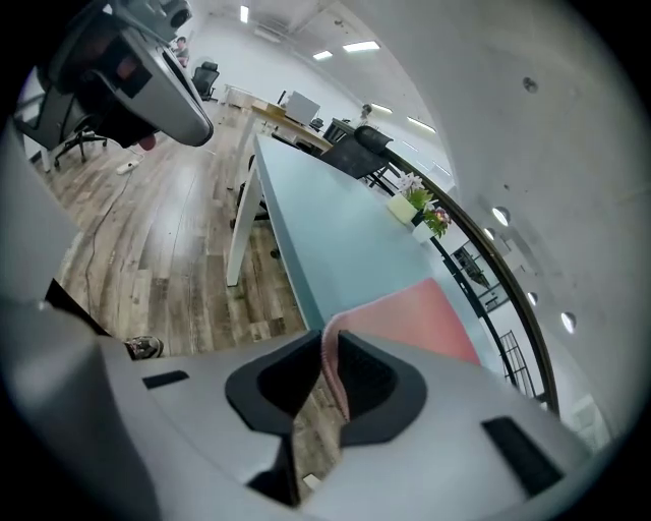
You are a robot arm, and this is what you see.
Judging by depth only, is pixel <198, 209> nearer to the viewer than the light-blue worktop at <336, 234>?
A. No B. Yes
A
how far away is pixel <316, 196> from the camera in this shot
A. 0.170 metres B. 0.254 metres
B
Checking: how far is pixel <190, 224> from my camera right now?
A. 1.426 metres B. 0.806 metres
B
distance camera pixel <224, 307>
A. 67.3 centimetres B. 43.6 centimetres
A
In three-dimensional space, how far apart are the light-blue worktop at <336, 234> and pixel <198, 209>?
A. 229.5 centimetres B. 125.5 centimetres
B
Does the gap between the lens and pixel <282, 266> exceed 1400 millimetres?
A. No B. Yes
A
